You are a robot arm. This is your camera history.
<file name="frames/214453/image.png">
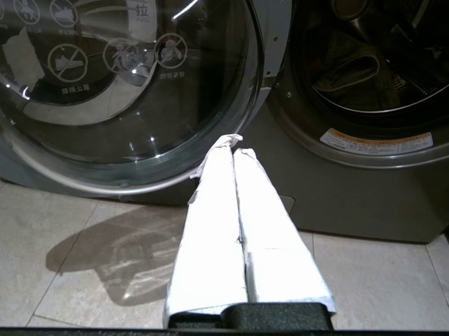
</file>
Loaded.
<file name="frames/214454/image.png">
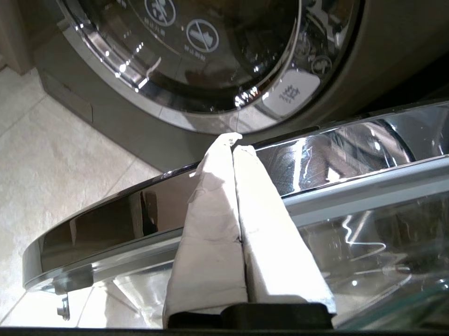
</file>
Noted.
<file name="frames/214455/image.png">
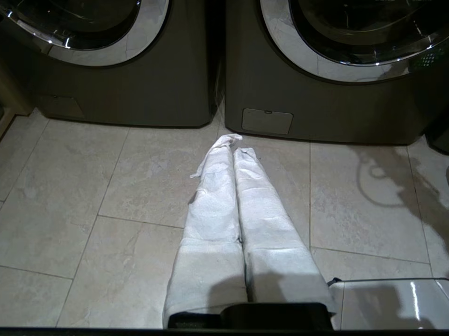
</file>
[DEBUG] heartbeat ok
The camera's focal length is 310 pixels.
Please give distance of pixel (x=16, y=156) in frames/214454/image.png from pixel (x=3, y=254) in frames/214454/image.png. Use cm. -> Approximately 26.7 cm
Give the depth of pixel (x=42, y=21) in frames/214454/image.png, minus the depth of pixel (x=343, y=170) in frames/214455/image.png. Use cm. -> -52.6 cm
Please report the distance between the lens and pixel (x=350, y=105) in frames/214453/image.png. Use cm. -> Approximately 71.6 cm
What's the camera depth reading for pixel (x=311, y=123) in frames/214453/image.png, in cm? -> Approximately 70.7 cm
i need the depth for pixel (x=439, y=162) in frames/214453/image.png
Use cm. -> Approximately 71.0 cm
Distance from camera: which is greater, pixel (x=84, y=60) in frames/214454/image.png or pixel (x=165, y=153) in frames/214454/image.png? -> Pixel (x=165, y=153) in frames/214454/image.png
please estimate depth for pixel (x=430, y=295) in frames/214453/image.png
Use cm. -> Approximately 82.9 cm
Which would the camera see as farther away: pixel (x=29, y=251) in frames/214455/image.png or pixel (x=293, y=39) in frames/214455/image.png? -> Pixel (x=29, y=251) in frames/214455/image.png
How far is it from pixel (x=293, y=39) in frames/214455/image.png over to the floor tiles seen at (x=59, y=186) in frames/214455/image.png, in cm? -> Approximately 89.4 cm
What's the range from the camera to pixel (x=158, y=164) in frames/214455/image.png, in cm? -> Approximately 108.7 cm
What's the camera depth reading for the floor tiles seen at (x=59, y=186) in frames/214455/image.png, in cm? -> Approximately 103.3 cm
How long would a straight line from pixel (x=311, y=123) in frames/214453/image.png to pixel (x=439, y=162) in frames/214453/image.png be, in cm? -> Approximately 30.2 cm
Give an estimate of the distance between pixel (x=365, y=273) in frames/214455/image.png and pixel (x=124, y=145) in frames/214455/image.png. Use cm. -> Approximately 90.7 cm
